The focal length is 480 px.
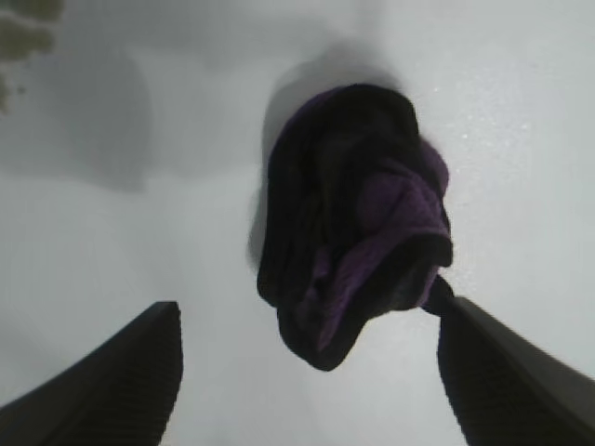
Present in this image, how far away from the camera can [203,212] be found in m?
0.202

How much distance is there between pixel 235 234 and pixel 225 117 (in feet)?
0.168

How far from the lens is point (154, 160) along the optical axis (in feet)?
0.632

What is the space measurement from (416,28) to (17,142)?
15.8 centimetres

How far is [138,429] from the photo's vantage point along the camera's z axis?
9.4 cm

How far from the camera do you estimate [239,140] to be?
0.620ft

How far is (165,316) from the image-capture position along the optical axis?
0.108 m

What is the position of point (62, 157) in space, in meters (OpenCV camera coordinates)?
(-0.095, -0.022, 0.192)

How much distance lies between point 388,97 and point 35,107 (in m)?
0.133

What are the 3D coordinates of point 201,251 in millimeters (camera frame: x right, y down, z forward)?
(-44, 17, 210)

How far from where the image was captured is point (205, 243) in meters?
0.209

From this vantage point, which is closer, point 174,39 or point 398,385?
point 174,39

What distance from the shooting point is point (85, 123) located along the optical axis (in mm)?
186

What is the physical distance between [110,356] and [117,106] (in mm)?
120

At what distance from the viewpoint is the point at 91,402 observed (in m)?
0.075

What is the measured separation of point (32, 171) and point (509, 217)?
19.7 centimetres

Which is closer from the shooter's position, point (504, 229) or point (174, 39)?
point (174, 39)

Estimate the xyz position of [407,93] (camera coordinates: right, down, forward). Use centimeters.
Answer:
(4.0, -4.5, 18.0)

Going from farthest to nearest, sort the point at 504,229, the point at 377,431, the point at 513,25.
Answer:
the point at 377,431
the point at 504,229
the point at 513,25

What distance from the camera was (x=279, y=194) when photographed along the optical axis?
0.178 metres

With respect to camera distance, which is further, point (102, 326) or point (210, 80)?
point (102, 326)

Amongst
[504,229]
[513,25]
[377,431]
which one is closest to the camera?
[513,25]

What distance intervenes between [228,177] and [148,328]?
102 millimetres
